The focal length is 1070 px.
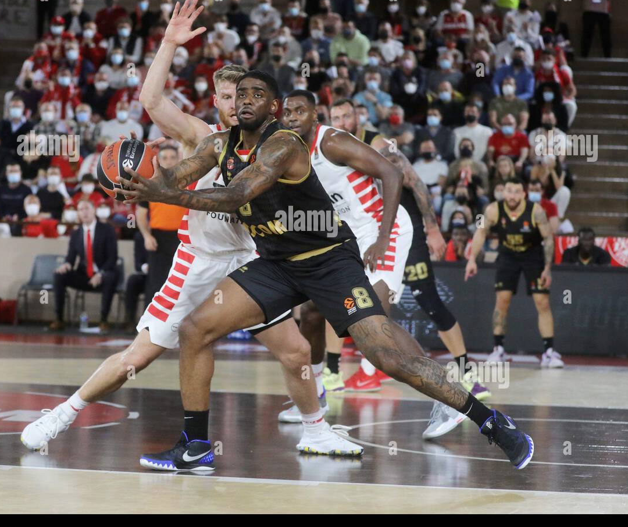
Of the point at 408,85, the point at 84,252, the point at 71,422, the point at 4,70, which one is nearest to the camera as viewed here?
the point at 71,422

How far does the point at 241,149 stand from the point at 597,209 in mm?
11386

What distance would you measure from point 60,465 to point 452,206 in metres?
8.68

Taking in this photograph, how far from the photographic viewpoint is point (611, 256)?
12408 mm

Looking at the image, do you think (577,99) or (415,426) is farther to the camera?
(577,99)

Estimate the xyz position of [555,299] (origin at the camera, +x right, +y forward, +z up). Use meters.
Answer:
(2.69, 11.96, -0.40)

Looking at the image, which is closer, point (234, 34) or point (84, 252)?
point (84, 252)

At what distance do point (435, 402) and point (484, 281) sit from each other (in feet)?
15.4

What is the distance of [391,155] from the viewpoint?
7.82 m

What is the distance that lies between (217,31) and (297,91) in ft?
37.4

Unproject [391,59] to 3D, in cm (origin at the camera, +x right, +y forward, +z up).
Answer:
(121, 1664, 318)

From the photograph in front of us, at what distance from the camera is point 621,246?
1260 centimetres

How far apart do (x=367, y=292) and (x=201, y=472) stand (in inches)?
48.4

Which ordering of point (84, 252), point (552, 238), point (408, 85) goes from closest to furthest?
1. point (552, 238)
2. point (84, 252)
3. point (408, 85)

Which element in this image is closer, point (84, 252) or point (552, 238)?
point (552, 238)

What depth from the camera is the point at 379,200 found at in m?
7.53

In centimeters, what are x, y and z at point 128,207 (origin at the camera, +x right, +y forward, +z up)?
(-249, 1433, 75)

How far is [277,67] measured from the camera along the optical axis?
16.0 metres

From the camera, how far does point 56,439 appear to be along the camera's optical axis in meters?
6.13

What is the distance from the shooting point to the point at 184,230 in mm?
6114

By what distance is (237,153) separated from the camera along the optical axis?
5.43m

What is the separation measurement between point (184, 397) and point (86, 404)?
2.07 ft

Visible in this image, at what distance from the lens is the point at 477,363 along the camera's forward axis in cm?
1067
